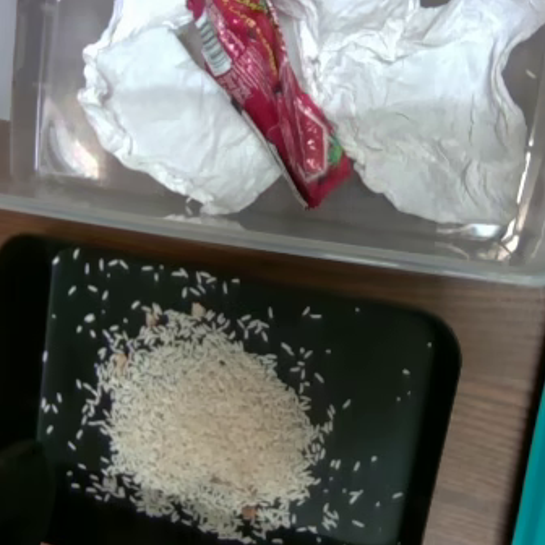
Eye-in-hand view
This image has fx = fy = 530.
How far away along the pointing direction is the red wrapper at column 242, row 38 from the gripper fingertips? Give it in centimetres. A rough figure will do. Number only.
23
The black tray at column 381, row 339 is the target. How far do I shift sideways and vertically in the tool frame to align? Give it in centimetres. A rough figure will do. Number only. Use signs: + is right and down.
[+4, +9]
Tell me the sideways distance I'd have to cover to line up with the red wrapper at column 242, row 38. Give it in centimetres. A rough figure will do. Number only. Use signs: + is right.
-3
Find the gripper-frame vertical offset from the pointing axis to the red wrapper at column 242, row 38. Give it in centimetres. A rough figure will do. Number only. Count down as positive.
-7
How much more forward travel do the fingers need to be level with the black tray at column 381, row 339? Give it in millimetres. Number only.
187
